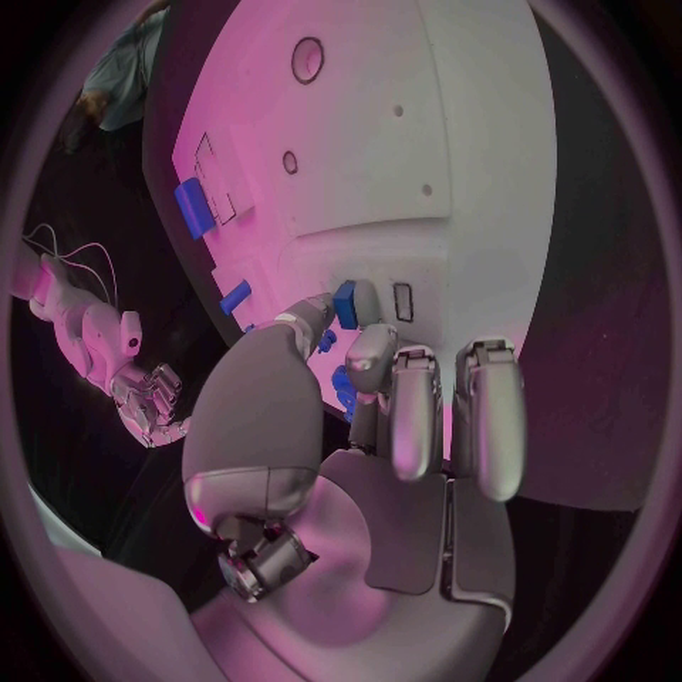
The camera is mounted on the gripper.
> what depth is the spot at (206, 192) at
15.9 centimetres
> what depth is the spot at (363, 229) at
11.0 centimetres
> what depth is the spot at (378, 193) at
8.6 centimetres
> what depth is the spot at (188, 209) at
15.8 centimetres
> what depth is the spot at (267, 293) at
19.7 centimetres
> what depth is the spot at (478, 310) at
9.5 centimetres
